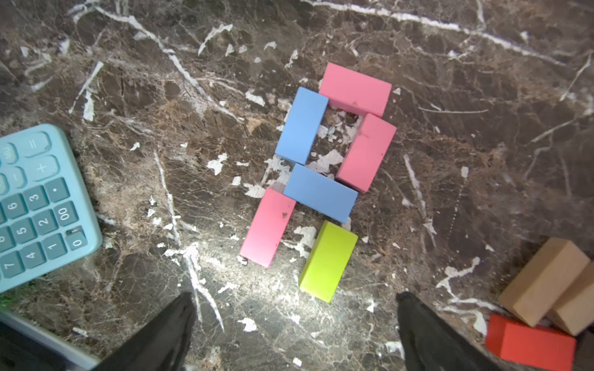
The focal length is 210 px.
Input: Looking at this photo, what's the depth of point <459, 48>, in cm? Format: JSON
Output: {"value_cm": 20.1}
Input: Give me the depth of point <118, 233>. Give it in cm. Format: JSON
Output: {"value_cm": 19.8}
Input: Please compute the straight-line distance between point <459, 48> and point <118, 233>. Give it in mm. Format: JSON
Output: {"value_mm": 368}
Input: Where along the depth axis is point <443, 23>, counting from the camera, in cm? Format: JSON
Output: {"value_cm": 20.2}
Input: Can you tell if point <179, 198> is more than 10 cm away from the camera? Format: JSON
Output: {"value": true}
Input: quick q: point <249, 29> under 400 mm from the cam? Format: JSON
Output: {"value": true}
